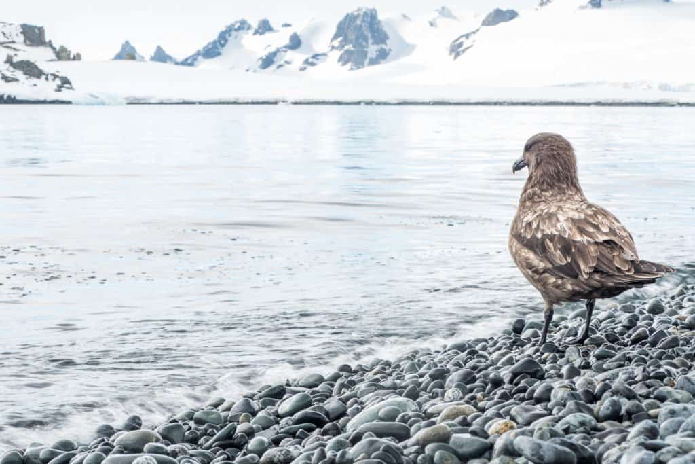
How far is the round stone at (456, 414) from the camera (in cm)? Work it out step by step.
Endpoints: (438, 419), (476, 409)
Physical size ≈ 20.9 cm
Apparent size = √((476 - 438)² + (419 - 409)²) = 39 px
Focal length ≈ 890 px
Distance from the camera = focal length · physical size / apparent size = 890 · 20.9 / 39 = 476.9 cm
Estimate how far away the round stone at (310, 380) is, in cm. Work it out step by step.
Endpoints: (298, 385), (323, 376)
Physical size ≈ 18.1 cm
Apparent size = √((323 - 298)² + (385 - 376)²) = 27 px
Distance from the camera = focal length · physical size / apparent size = 890 · 18.1 / 27 = 596.6 cm
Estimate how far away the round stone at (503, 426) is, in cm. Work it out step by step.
Endpoints: (486, 432), (514, 421)
Physical size ≈ 14.4 cm
Apparent size = √((514 - 486)² + (432 - 421)²) = 30 px
Distance from the camera = focal length · physical size / apparent size = 890 · 14.4 / 30 = 427.2 cm
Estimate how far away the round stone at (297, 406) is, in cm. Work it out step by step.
Endpoints: (277, 414), (311, 396)
Physical size ≈ 22.4 cm
Apparent size = √((311 - 277)² + (414 - 396)²) = 38 px
Distance from the camera = focal length · physical size / apparent size = 890 · 22.4 / 38 = 524.6 cm
